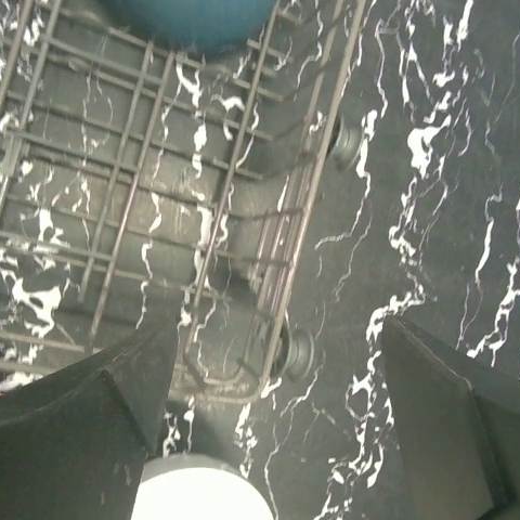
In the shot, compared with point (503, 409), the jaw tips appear higher.
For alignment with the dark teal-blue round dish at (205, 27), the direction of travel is left.
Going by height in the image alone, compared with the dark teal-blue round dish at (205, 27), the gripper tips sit lower.
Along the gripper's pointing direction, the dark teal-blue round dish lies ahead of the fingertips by 20.5 cm.
